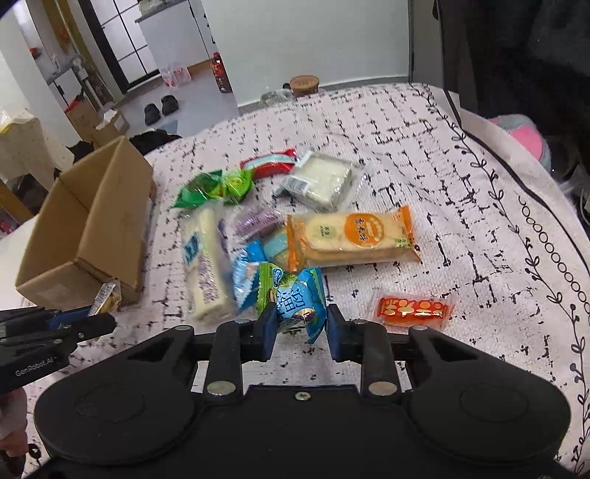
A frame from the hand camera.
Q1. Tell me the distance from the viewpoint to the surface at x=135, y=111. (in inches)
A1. 71.9

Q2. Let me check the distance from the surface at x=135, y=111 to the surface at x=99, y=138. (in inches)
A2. 23.9

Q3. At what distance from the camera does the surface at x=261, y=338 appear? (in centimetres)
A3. 9.0

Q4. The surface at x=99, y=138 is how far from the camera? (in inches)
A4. 54.4

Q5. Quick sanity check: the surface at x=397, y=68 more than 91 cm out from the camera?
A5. Yes

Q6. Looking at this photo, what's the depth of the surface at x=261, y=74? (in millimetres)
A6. 1144

